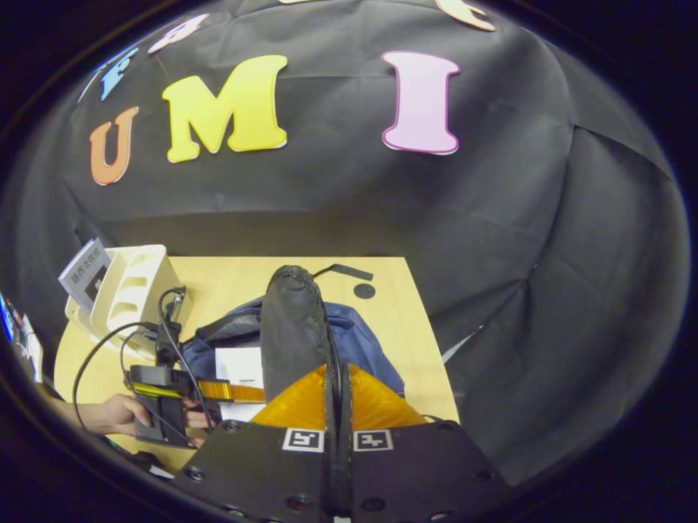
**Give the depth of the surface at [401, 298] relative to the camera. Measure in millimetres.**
610 millimetres

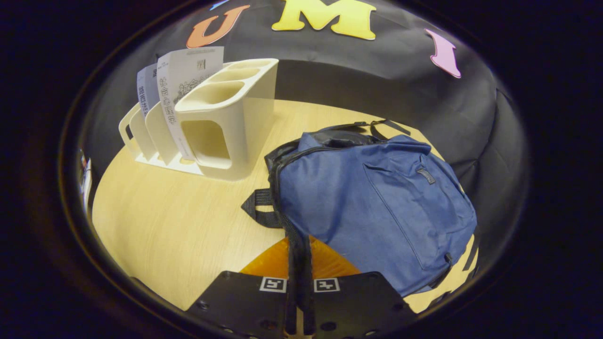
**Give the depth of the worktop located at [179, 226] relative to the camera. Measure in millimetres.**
205 millimetres

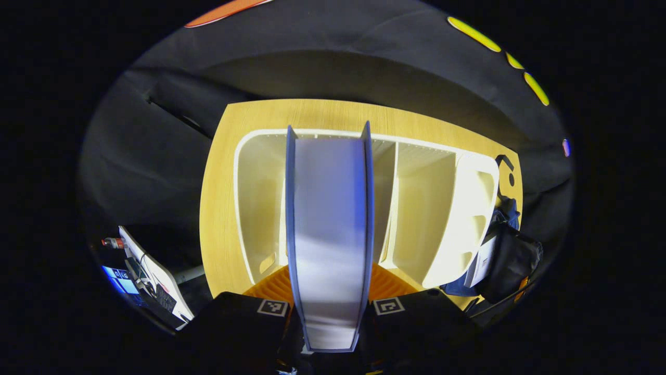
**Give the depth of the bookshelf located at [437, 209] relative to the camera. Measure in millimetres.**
191 millimetres

